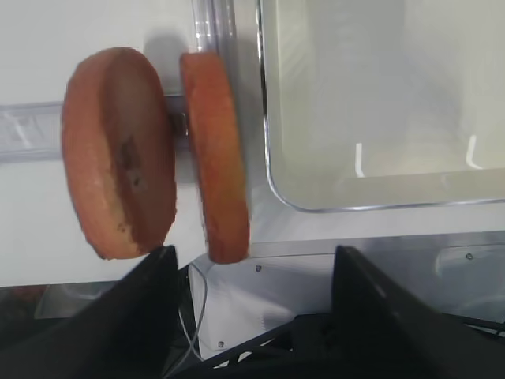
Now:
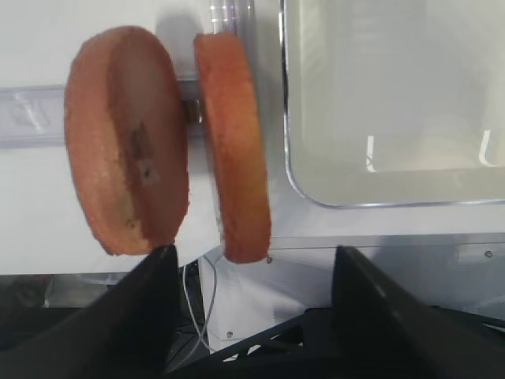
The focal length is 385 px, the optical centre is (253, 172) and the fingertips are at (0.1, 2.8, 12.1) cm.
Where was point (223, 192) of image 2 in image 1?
[205, 197]
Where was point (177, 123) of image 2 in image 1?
[164, 135]
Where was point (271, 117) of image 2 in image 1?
[253, 130]
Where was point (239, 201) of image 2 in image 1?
[220, 205]
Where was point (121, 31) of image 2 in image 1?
[113, 52]
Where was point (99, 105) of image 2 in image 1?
[92, 120]
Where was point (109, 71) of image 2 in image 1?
[102, 90]
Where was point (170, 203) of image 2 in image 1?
[158, 210]
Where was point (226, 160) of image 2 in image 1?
[208, 168]
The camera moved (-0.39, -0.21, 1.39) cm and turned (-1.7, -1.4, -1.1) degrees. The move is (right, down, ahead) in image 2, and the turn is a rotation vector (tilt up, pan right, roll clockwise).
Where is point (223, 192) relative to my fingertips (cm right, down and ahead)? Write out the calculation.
Same point in image 1: (205, 197)
Lens distortion: small
Without the rotation = (205, 197) rotated by (1.7, 1.4, 1.1) degrees = (214, 185)
Shift in x = 214 - 223 = -9 px, too small to triangulate
Depth ≈ 12.7 cm
Right of the camera = (x - centre x) × depth / focal length = (223 - 253) × 12.7 / 385 = -1.0 cm
Down from the camera = (y - centre y) × depth / focal length = (192 - 172) × 12.7 / 385 = 0.7 cm
From the fingertips = (right, down, depth) - fingertips = (-1.0, 0.7, 12.7) - (0.1, 2.8, 12.1) = (-1.1, -2.1, 0.6) cm
Is that point where the fingertips would close? maybe
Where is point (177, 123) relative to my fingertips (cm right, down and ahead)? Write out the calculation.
Same point in image 1: (164, 135)
Lens distortion: small
Without the rotation = (164, 135) rotated by (1.7, 1.4, 1.1) degrees = (174, 122)
Shift in x = 174 - 177 = -3 px, too small to triangulate
Depth ≈ 18.8 cm
Right of the camera = (x - centre x) × depth / focal length = (177 - 253) × 18.8 / 385 = -3.7 cm
Down from the camera = (y - centre y) × depth / focal length = (123 - 172) × 18.8 / 385 = -2.4 cm
From the fingertips = (right, down, depth) - fingertips = (-3.7, -2.4, 18.8) - (0.1, 2.8, 12.1) = (-3.8, -5.2, 6.7) cm
Is that point where the fingertips would close? no
